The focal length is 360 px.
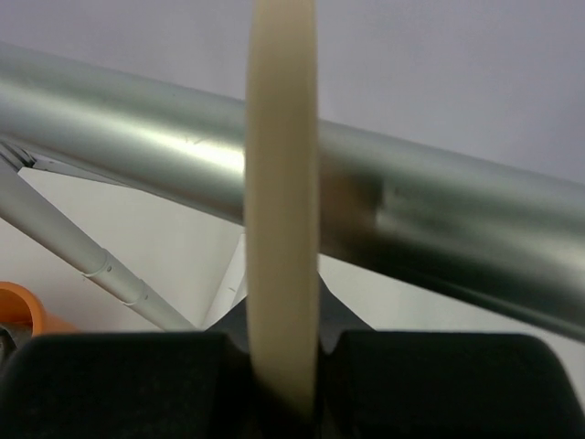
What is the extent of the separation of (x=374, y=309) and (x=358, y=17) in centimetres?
37.7

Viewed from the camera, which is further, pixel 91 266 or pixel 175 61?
pixel 175 61

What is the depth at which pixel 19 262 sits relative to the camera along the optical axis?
0.608m

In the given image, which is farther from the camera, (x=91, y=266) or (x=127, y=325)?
(x=127, y=325)

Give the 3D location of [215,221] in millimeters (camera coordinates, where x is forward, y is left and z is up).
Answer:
(623, 141, 3)

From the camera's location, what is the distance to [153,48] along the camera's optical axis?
0.409m

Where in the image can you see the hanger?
[282,229]

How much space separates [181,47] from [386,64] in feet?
0.741

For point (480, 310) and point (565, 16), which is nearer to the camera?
point (565, 16)

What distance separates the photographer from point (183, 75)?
433 mm

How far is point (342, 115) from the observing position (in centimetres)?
42.5

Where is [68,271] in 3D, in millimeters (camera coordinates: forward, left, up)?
(592, 381, -80)

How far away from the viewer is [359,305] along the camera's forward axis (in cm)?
52.8

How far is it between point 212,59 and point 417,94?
0.229 meters

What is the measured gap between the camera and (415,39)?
326 millimetres

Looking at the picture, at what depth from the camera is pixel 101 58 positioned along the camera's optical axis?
44.2cm

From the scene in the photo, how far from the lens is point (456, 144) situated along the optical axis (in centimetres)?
41.8

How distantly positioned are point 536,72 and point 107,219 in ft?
2.157
